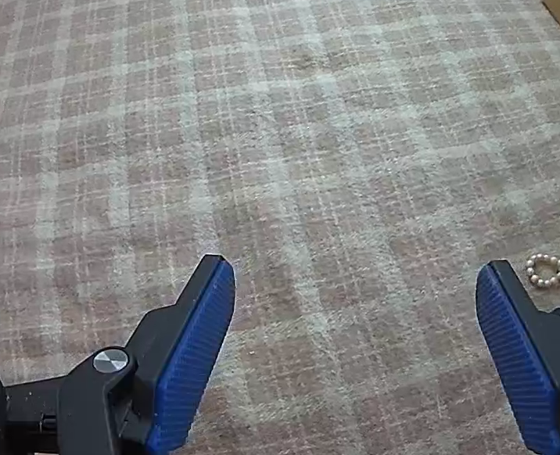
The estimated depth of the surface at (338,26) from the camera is 33 centimetres.
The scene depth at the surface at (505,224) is 26 centimetres.
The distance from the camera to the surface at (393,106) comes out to 30 centimetres.
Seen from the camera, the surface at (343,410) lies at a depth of 23 centimetres.
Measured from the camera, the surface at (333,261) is 26 centimetres away.
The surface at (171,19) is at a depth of 34 centimetres.
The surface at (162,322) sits 10 centimetres from the camera.
